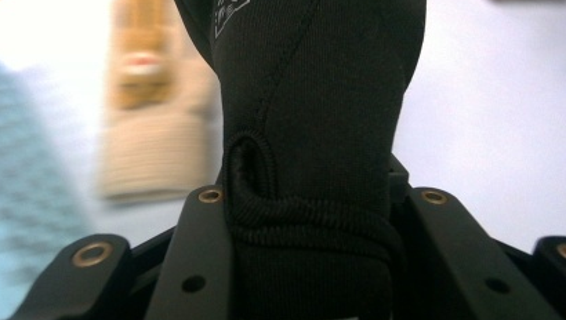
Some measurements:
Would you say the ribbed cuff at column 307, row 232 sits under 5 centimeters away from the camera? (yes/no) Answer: no
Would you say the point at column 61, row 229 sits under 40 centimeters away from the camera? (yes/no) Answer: yes
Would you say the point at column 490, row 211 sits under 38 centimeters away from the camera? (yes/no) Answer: yes
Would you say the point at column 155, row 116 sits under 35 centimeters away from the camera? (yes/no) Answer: yes
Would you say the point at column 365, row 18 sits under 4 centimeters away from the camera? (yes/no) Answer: no
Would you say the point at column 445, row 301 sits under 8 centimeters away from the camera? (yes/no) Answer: yes
